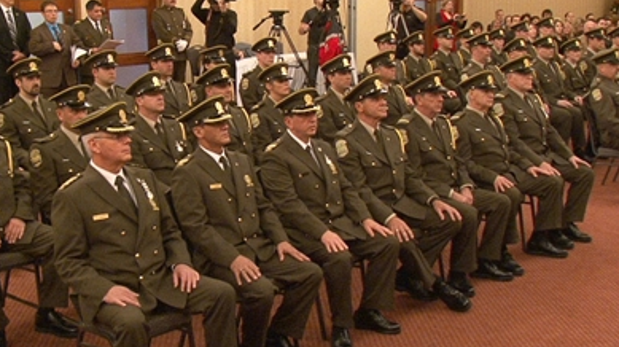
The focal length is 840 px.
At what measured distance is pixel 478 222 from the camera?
15.9 feet

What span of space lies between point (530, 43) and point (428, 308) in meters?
5.38

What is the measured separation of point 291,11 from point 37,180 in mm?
7774

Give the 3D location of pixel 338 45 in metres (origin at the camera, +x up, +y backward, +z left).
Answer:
(1.36, -8.92, -0.31)

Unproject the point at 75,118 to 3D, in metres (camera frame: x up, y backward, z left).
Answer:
(0.31, -4.85, 1.31)

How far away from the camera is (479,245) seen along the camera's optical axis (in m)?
5.10

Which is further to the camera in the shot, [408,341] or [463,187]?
[463,187]

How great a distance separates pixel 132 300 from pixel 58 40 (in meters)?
5.53

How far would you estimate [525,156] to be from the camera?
5.64 meters

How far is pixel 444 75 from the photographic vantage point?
316 inches

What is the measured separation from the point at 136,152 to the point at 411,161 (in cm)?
160

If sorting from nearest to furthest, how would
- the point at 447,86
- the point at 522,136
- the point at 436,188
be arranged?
1. the point at 436,188
2. the point at 522,136
3. the point at 447,86

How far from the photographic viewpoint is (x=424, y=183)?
4875mm

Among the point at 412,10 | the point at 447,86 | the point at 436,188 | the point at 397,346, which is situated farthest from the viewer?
the point at 412,10

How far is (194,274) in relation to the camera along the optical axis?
11.7 feet

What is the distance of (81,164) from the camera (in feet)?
15.0

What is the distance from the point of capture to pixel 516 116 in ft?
19.1

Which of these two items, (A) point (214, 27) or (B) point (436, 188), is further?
(A) point (214, 27)

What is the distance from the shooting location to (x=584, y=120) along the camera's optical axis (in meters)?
7.97

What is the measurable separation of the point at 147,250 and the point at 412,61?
15.9 feet

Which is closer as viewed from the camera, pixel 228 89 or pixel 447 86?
pixel 228 89

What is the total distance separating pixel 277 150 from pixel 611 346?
196 centimetres

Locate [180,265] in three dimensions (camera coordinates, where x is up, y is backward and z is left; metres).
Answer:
(-0.39, -3.61, 0.54)
